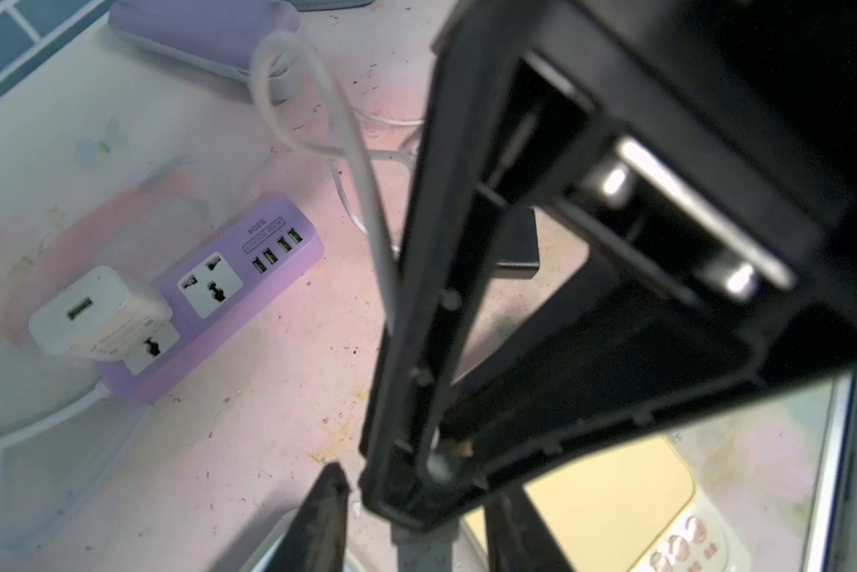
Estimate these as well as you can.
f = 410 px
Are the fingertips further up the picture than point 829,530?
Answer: yes
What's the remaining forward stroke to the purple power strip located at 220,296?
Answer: 16.8 cm
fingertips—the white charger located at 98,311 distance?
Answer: 20.7 cm
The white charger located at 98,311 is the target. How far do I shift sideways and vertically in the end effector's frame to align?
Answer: left by 16.6 cm; down by 4.6 cm
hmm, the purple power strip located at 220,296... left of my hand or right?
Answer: left
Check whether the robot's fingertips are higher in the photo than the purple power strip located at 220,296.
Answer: no
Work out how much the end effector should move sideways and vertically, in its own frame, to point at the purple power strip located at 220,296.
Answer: left by 13.1 cm; down by 7.5 cm
